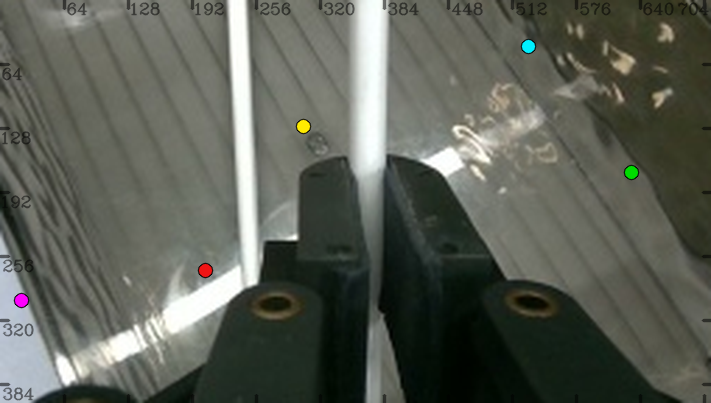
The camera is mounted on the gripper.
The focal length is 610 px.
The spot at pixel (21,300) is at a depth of 17.4 centimetres.
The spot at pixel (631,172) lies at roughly 19.0 centimetres from the camera.
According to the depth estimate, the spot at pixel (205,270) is 18.1 centimetres from the camera.
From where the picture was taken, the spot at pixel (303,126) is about 19.7 centimetres away.
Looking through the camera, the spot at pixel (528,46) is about 20.7 centimetres away.
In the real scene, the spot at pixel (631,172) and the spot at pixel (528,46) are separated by 5.3 centimetres, point to point.
